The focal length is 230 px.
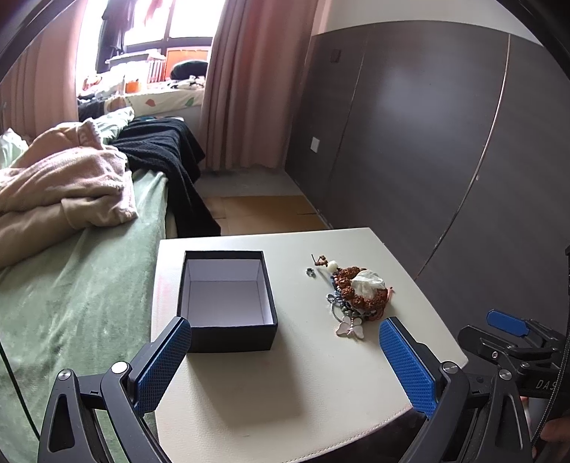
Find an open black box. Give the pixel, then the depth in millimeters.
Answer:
(227, 299), 291 millimeters

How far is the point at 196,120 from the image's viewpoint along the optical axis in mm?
1373

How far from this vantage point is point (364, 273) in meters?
0.320

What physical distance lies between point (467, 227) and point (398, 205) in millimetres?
309

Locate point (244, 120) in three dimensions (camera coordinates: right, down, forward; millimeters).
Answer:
(-276, -782, 1459)

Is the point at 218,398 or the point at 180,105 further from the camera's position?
the point at 180,105

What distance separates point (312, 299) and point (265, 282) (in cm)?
9.4

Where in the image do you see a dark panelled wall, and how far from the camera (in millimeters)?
(450,142), 556 millimeters

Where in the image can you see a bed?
[66,291]

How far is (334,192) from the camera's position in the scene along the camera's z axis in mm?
1228

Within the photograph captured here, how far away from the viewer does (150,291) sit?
29.0 centimetres

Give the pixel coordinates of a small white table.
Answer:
[282, 396]

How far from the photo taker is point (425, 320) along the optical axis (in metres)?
0.305

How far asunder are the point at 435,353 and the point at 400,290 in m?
0.130

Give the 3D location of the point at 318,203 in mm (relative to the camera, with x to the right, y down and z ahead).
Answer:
(206, -175, 1392)

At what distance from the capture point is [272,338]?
224mm

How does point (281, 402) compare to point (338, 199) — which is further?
point (338, 199)

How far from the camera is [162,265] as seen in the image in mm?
315

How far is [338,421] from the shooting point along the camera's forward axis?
6.94 inches

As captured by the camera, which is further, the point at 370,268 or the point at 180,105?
the point at 180,105

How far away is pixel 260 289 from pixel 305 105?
1.515m
